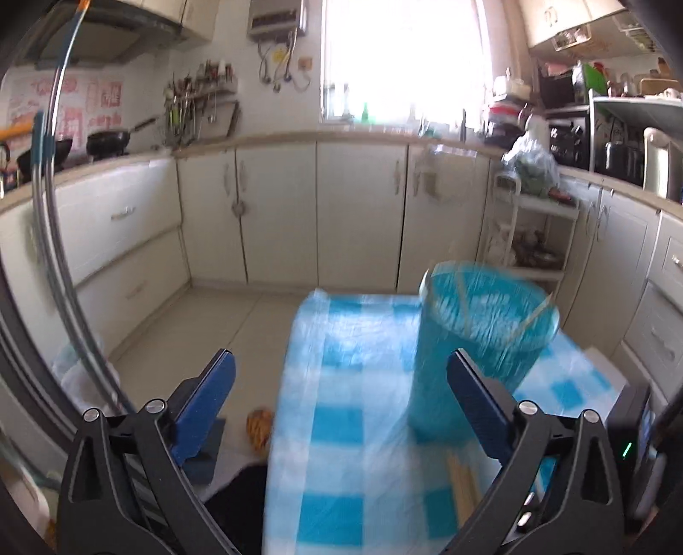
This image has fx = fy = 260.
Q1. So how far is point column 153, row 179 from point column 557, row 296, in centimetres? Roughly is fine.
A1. around 186 centimeters

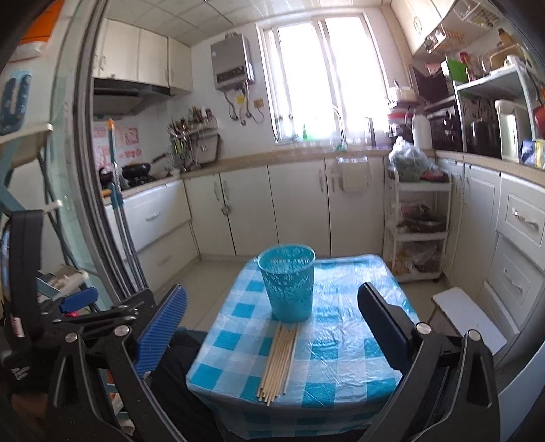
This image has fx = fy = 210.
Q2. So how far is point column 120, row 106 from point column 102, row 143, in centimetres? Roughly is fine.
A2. around 35 centimeters

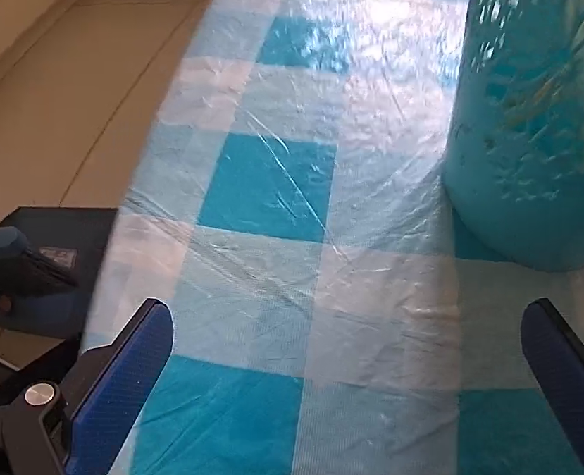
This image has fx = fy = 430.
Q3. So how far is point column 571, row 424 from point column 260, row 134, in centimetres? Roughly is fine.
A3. around 18 centimeters

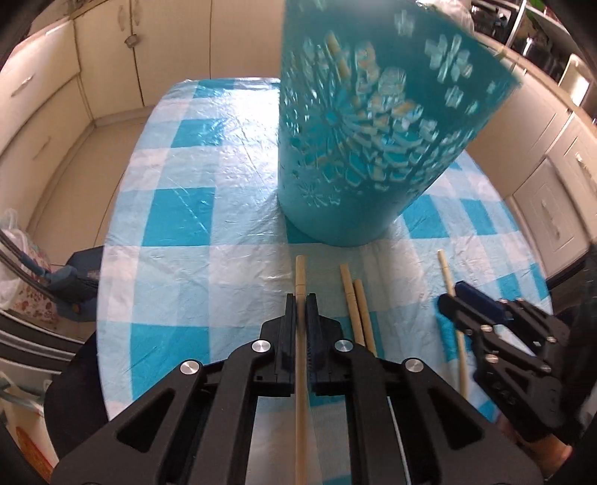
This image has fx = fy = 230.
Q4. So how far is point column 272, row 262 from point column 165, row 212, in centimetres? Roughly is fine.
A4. around 10 centimeters

